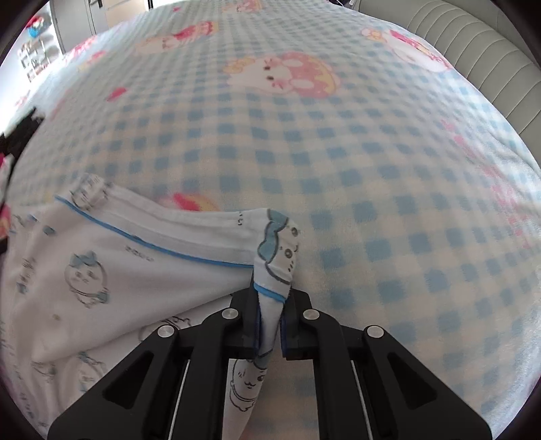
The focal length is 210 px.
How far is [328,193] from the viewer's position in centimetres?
14.6

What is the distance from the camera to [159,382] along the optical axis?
0.138 ft

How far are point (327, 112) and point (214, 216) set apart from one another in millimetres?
152

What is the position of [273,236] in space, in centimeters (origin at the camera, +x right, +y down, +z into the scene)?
(0.2, 0.9, 11.1)

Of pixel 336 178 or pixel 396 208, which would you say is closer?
pixel 396 208

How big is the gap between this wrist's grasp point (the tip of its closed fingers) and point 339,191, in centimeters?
7.8

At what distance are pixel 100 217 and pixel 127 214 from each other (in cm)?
3.0

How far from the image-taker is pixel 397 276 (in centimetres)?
11.0

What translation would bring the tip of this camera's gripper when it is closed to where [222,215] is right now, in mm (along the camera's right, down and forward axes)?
(-31, -40, 3)

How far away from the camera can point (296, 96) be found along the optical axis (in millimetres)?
200

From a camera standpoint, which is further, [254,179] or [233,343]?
[254,179]

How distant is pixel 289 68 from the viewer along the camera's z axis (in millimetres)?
226

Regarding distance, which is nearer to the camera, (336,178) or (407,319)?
(407,319)

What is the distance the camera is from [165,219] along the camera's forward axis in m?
0.131

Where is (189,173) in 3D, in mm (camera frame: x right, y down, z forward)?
(-64, -37, 154)

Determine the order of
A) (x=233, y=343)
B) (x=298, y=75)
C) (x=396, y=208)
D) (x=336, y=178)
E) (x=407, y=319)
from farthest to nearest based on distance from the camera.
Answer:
(x=298, y=75)
(x=336, y=178)
(x=396, y=208)
(x=407, y=319)
(x=233, y=343)

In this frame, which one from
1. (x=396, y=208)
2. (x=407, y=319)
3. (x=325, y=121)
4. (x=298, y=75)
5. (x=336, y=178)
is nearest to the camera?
(x=407, y=319)

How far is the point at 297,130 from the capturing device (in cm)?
17.6

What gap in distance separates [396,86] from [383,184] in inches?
6.93

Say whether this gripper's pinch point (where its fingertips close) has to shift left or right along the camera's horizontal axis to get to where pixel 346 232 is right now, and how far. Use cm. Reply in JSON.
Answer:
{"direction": "right", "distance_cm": 5.0}

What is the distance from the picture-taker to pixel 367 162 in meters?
0.151

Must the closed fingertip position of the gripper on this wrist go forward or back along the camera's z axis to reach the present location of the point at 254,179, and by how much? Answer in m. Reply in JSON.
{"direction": "forward", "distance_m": 0.022}

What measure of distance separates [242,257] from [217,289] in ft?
0.081

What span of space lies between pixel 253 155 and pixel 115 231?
0.125m

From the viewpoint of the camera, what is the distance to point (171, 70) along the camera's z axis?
23.7cm

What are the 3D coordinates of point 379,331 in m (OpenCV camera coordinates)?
(0.043, 0.043, 0.064)

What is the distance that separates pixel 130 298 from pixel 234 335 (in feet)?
0.283
